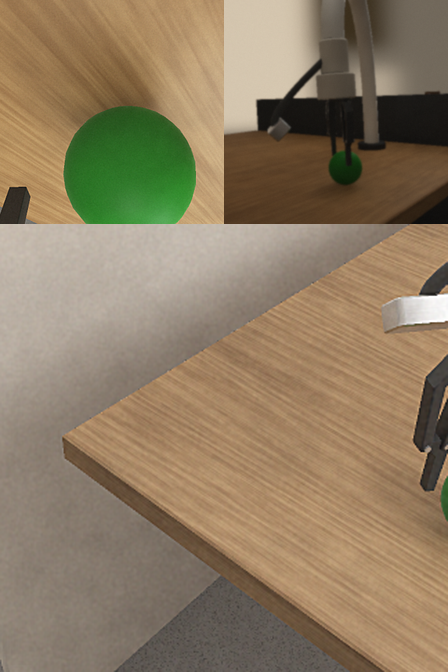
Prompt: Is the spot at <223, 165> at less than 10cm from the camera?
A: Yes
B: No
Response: B

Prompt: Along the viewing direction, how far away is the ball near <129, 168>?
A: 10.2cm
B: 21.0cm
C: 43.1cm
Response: A

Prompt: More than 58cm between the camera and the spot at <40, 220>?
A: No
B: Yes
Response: A

